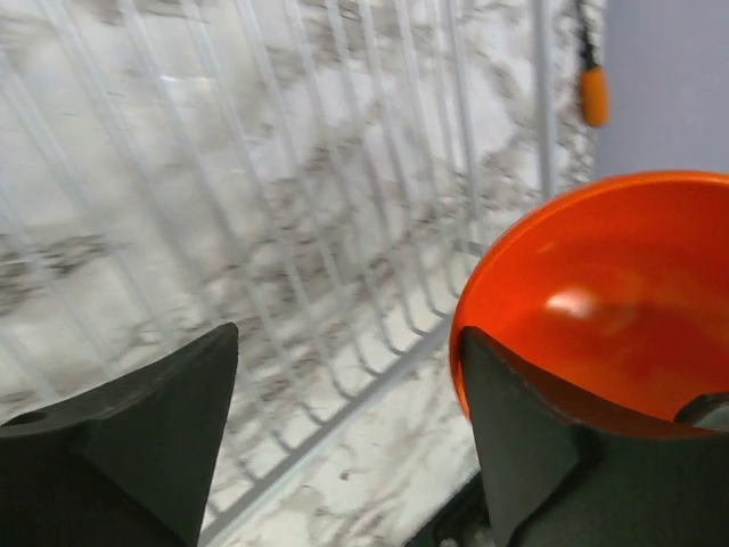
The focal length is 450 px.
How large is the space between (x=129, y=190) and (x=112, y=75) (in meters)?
0.05

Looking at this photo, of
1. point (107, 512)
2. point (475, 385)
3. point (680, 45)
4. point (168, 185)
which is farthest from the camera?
point (680, 45)

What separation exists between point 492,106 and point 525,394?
367 mm

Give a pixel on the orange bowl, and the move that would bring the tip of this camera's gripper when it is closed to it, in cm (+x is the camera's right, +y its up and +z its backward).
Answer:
(604, 296), offset (9.6, 1.2, -1.8)

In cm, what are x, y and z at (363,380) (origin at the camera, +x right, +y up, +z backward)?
(-0.4, -8.2, -36.2)

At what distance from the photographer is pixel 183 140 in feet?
0.75

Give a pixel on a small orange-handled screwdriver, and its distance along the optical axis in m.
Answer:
[592,94], 0.495 m

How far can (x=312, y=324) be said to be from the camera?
313 millimetres

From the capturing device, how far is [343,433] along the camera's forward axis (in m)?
0.36

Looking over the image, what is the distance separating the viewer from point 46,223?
196mm

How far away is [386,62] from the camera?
0.31 metres

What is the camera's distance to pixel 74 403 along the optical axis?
0.08 m

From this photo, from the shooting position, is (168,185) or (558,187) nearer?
(168,185)

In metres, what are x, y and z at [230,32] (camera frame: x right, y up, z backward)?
(-0.072, 0.129, -0.232)

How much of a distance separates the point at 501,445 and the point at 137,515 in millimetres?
77

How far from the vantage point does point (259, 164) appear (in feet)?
0.85

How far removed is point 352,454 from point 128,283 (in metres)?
0.23

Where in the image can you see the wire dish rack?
(285, 229)

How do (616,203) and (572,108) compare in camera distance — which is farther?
(572,108)

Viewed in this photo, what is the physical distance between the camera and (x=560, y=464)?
71mm
